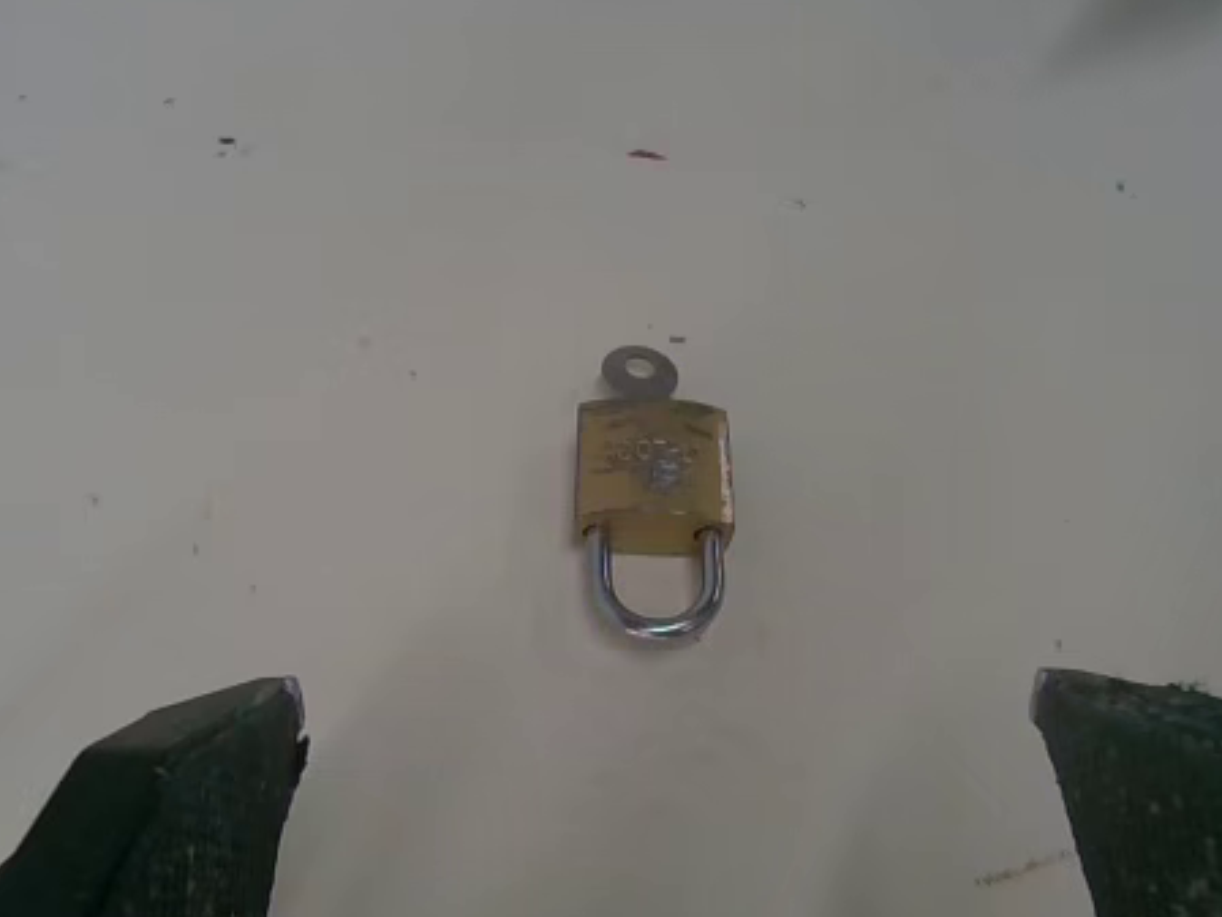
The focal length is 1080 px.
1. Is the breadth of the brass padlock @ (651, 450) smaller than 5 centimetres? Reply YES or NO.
YES
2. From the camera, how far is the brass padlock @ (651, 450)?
16.2 centimetres
